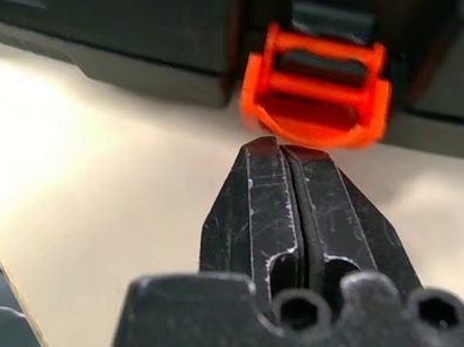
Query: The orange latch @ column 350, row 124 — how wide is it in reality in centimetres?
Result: I'd say 2.7 centimeters.
